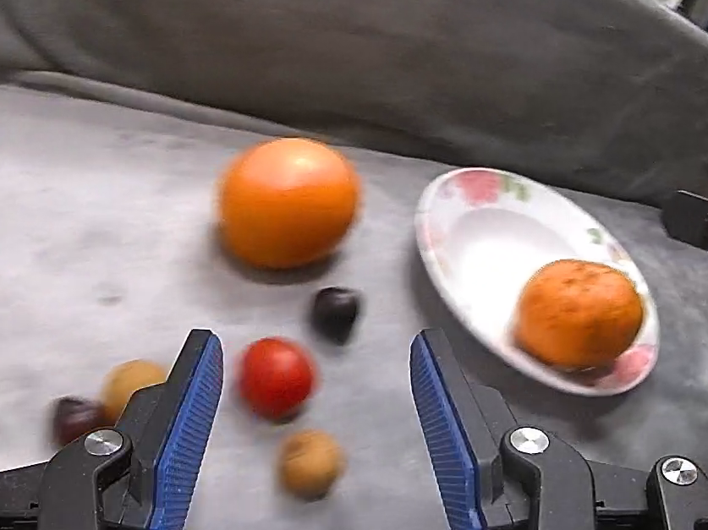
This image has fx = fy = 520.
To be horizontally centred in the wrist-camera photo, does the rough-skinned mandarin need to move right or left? Left.
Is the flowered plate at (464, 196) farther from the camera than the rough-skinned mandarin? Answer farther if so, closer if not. Farther.
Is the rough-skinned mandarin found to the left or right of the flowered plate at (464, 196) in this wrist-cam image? Right.
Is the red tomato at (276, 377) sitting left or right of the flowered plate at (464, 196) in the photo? Left.
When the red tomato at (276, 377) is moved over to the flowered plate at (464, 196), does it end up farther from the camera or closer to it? Farther.
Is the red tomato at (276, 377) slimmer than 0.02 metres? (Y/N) N.
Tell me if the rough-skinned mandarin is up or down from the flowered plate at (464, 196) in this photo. Down.
